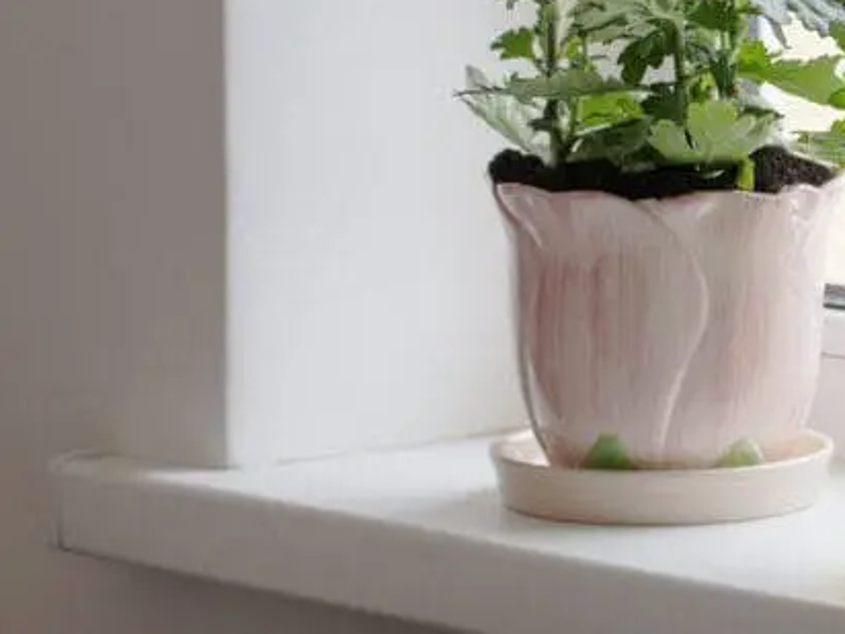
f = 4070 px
Input: From this photo, how wide is the pink ceramic pot at pixel x=669, y=323, in m?
Output: approximately 0.12 meters
Input: Using depth, how far is the white saucer at pixel x=661, y=487 from the pink ceramic pot at pixel x=669, y=323, in m?
Output: approximately 0.07 meters
Input: In the real world, how long is the white saucer at pixel x=661, y=487, in m?
Output: approximately 0.13 meters
Input: Give the depth of the pink ceramic pot at pixel x=669, y=323 relative to the camera. Measure in m.
Output: approximately 1.63 meters
